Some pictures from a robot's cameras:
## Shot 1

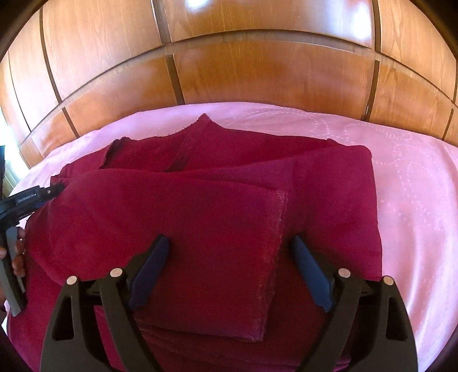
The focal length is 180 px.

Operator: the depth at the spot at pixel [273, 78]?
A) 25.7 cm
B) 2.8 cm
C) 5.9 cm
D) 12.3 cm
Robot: A)
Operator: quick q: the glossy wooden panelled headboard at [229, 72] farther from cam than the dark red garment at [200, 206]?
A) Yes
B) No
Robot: A)
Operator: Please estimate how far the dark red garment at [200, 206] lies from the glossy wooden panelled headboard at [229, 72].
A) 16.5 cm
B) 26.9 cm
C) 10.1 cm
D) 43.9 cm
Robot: B)
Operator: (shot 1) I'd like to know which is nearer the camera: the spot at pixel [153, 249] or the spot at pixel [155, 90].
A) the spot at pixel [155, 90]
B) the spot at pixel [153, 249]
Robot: B)
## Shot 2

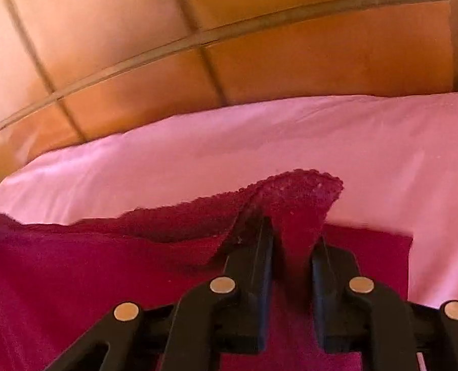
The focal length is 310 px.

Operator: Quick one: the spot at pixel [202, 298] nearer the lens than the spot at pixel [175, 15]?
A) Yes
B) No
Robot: A)
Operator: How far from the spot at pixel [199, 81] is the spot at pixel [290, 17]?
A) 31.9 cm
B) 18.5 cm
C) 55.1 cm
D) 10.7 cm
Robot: B)
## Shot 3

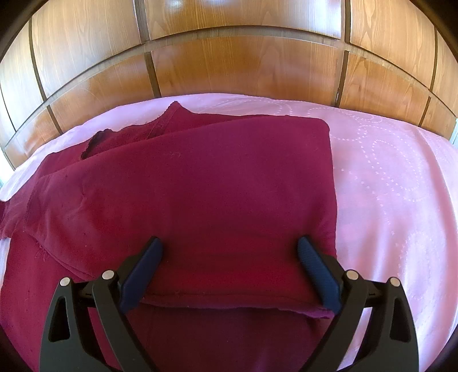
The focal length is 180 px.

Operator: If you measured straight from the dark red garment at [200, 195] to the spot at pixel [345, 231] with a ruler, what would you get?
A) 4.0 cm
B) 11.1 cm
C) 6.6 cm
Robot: B)
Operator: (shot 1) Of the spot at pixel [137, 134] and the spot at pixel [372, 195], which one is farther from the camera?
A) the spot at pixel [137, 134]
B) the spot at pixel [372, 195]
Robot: A)
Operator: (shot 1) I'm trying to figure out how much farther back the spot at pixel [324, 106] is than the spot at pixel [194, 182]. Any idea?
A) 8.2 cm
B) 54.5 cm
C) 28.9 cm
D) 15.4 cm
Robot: D)
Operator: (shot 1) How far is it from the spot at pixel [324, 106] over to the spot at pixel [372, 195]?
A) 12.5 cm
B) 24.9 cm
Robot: B)
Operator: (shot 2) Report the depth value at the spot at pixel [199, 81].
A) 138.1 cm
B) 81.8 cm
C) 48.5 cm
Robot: C)
